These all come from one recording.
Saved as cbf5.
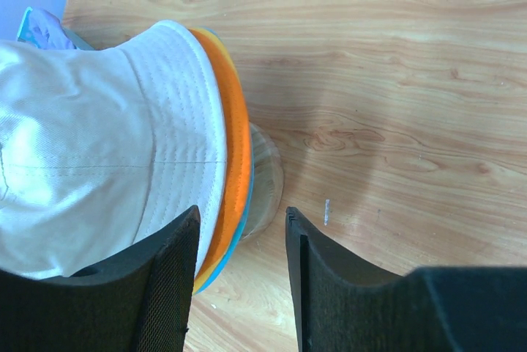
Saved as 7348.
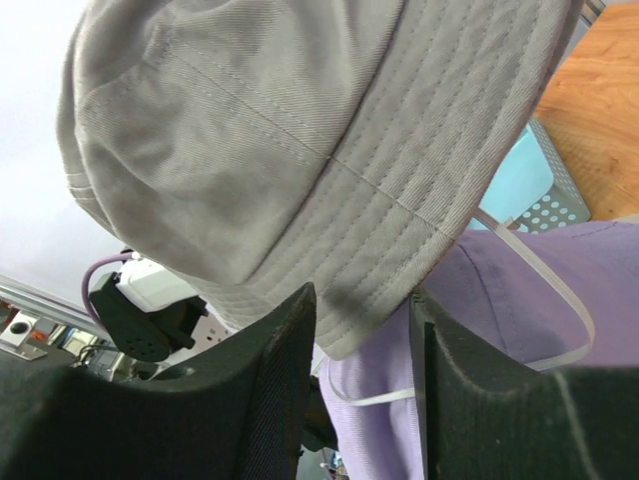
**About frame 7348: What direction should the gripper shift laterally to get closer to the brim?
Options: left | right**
right

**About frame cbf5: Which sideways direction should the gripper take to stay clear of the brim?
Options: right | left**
right

